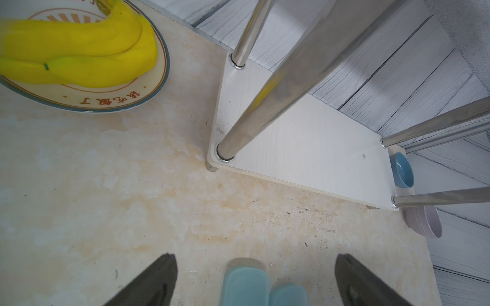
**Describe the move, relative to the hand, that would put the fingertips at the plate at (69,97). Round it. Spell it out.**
Left by twenty-two centimetres, up by six centimetres and forward by sixteen centimetres

